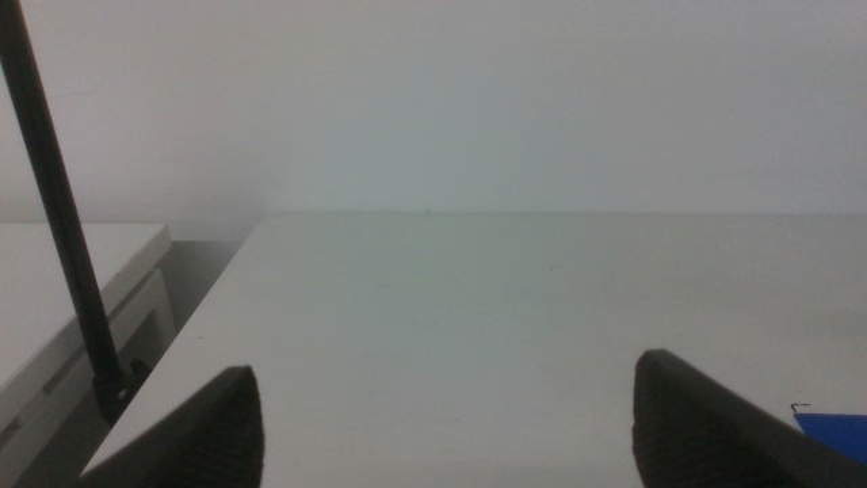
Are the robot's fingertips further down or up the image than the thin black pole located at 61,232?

Down

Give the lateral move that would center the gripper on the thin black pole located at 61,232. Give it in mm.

Left 253 mm

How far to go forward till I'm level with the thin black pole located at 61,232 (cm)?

About 29.0 cm

